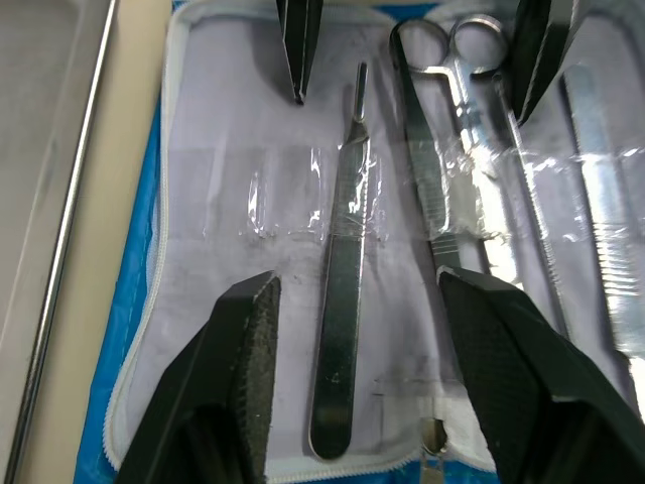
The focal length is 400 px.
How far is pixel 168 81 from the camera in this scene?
15.0 cm

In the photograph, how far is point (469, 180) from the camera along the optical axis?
0.127 m

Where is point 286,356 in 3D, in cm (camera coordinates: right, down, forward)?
(-1.0, 3.3, 11.3)

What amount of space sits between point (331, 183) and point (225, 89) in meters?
0.055

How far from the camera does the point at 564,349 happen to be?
6.3cm

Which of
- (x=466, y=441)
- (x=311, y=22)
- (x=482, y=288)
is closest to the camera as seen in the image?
(x=482, y=288)

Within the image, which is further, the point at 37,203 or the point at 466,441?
the point at 37,203

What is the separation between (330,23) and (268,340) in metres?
0.126

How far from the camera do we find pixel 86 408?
0.116m

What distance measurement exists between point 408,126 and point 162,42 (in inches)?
4.20

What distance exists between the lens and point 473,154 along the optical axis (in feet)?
0.427

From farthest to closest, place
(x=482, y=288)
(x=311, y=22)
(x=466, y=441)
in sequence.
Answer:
1. (x=311, y=22)
2. (x=466, y=441)
3. (x=482, y=288)

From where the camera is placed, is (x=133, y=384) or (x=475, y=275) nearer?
(x=475, y=275)

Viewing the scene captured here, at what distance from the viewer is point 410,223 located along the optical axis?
12.4 centimetres

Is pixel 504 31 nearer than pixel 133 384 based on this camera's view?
No

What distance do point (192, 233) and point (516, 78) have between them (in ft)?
0.402

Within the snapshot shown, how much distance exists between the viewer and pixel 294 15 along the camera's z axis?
0.435ft

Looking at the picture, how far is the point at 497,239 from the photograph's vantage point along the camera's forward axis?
120 mm

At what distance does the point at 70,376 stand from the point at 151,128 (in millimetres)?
88

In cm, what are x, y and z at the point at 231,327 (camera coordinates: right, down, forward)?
(-1.6, 1.5, 6.8)

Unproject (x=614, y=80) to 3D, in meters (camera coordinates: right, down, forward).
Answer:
(0.102, -0.056, 0.136)

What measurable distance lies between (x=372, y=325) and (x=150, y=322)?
66 mm

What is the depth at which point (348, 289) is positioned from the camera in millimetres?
118
